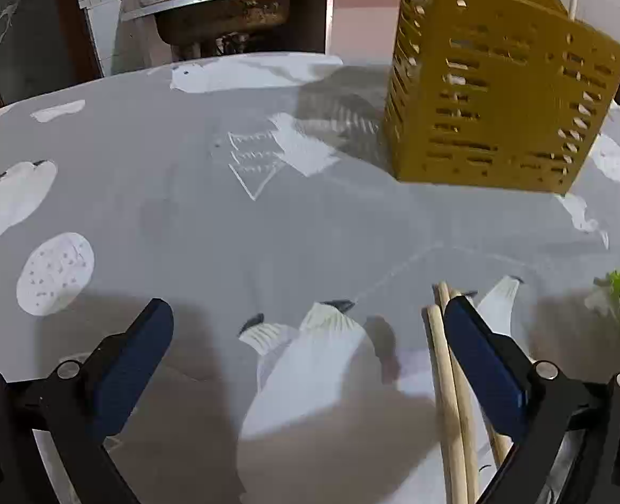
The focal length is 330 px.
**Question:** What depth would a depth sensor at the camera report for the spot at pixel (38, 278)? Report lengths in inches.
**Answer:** 5.8

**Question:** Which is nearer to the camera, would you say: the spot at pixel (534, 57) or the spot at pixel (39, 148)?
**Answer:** spot at pixel (534, 57)

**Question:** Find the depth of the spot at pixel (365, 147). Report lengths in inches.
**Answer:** 8.7

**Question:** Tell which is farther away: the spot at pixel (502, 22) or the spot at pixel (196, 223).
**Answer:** spot at pixel (196, 223)

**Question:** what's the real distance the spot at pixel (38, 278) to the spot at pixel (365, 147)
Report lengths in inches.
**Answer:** 9.2

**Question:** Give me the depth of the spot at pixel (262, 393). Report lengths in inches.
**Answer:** 5.0

